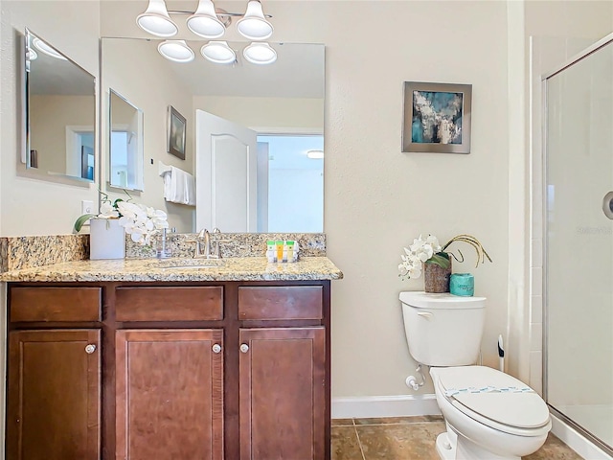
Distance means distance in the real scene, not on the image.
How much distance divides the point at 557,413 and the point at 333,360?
1138 mm

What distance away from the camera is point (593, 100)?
1.69m

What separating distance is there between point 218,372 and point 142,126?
4.37 ft

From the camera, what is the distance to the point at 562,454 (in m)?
1.59

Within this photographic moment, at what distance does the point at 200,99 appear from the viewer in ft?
6.10

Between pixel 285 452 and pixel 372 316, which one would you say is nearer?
pixel 285 452

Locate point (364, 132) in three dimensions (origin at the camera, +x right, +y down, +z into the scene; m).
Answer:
(0.31, -0.52, 1.88)

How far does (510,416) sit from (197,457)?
1.15m

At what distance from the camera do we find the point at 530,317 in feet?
5.96

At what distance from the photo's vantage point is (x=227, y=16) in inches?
71.2

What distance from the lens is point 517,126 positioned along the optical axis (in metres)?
1.85

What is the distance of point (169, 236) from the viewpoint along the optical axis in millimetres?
1834

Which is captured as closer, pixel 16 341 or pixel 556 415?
pixel 16 341

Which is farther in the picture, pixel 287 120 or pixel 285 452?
pixel 287 120

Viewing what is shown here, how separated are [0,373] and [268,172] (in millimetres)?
1370

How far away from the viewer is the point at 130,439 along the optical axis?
4.23 feet

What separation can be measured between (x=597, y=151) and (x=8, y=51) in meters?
2.56

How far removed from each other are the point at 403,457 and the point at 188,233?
59.1 inches

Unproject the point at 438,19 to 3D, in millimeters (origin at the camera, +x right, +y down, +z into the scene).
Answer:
(717, -1145, 1897)

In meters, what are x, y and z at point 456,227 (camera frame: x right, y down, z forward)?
(0.83, -0.01, 1.92)

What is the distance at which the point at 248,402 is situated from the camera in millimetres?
1312
